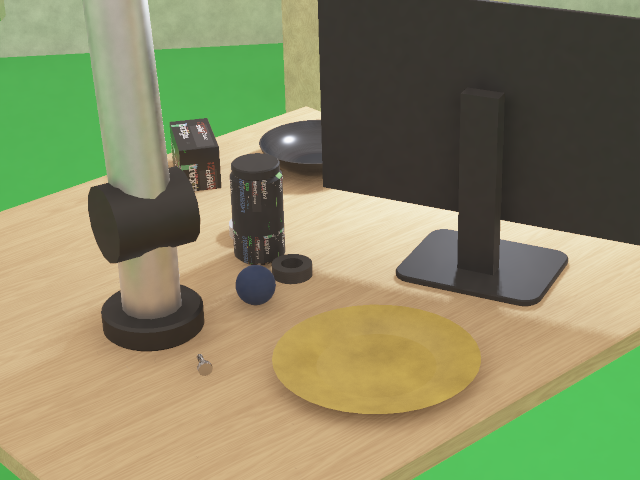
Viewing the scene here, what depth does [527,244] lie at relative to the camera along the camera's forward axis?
208.7 centimetres

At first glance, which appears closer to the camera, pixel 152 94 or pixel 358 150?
pixel 152 94

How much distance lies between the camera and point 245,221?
6.680 feet

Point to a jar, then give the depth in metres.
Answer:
(257, 208), 2.023 metres

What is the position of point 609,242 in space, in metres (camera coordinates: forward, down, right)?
(2.107, 0.004, 0.438)

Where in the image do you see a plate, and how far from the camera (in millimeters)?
(376, 359), 1817 millimeters

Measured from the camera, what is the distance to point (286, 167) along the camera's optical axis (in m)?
2.32

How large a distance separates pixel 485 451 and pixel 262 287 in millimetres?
1110

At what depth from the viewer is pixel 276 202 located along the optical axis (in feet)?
6.67

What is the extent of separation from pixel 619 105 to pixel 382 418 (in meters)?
0.52

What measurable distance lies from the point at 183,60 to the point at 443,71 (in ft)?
10.81

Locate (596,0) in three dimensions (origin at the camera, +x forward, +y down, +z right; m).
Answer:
(5.304, -0.912, 1.053)

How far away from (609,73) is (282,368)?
1.884 feet

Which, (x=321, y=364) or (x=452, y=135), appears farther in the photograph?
(x=452, y=135)

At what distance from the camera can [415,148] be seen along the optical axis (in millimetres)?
2004

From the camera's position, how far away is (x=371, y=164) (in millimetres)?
2050

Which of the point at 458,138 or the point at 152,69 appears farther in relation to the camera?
the point at 458,138

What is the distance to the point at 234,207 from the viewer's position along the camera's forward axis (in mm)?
2041

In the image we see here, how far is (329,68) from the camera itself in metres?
2.01
